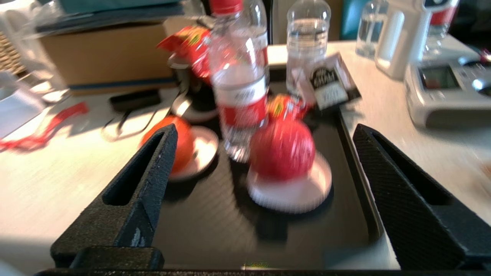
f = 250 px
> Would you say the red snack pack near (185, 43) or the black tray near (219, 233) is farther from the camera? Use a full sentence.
Of the two, the red snack pack near (185, 43) and the black tray near (219, 233), the farther is the red snack pack.
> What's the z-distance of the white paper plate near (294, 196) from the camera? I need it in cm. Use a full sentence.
The picture puts the white paper plate near (294, 196) at a depth of 32.0 centimeters.
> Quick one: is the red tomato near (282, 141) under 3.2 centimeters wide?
no
